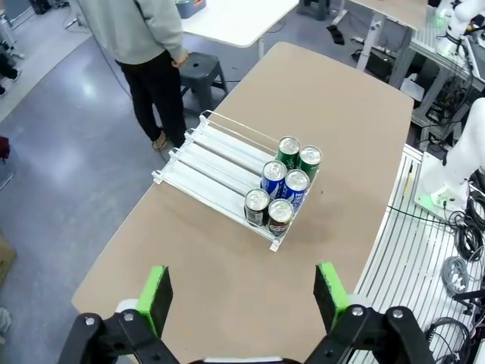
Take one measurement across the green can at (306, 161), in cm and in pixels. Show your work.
Actual span ≈ 4.9 cm
Edge pixels: (297, 159), (319, 165)
Apparent span = √((319 - 297)² + (165 - 159)²) = 23 px
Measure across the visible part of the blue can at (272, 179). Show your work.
Actual span ≈ 4.5 cm
Edge pixels: (262, 177), (283, 181)
Apparent span = √((283 - 262)² + (181 - 177)²) = 21 px
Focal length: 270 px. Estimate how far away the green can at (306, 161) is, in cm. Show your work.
Depth = focal length · actual span / apparent span = 270 · 4.9 / 23 = 57.5 cm
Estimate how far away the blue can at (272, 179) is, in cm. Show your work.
Depth = focal length · actual span / apparent span = 270 · 4.5 / 21 = 57.9 cm
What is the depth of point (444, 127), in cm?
166.5
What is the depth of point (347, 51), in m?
2.328
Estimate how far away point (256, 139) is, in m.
0.789
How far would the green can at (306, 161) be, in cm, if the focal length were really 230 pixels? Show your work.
Depth = focal length · actual span / apparent span = 230 · 4.9 / 23 = 49.0 cm
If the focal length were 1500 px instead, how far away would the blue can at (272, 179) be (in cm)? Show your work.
Depth = focal length · actual span / apparent span = 1500 · 4.5 / 21 = 321.4 cm
